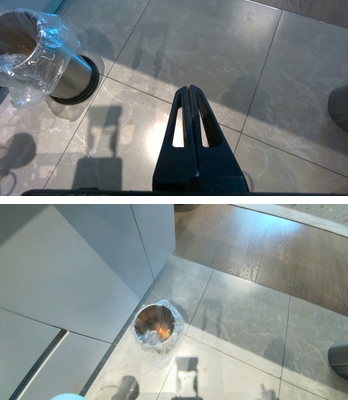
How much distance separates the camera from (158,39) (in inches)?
29.84

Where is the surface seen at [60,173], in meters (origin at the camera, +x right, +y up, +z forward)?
(-0.420, -0.271, 0.638)

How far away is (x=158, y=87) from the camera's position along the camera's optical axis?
702 millimetres

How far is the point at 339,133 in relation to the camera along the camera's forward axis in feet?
2.03

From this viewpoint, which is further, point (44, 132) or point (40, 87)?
point (44, 132)

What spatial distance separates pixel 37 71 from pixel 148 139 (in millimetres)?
398

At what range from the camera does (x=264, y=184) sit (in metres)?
0.59

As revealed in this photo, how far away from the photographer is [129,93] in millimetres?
703

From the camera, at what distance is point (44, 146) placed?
0.67 m

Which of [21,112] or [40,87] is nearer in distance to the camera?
[40,87]

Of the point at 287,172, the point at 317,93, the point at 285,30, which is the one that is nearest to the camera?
the point at 287,172

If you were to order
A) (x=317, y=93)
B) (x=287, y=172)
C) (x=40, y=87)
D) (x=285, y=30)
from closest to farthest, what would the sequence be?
1. (x=40, y=87)
2. (x=287, y=172)
3. (x=317, y=93)
4. (x=285, y=30)

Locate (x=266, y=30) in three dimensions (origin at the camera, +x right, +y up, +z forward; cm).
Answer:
(38.8, 29.3, 73.5)

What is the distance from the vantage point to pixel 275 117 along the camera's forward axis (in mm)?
641

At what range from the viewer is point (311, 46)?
0.70 metres

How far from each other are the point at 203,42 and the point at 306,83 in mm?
431

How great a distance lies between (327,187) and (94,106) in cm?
87.5

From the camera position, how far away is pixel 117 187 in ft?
2.02

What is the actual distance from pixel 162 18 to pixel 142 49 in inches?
7.02

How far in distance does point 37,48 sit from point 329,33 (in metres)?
1.04

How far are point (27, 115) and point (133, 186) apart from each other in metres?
0.52

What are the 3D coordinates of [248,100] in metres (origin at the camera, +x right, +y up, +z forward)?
(0.277, -0.005, 0.662)
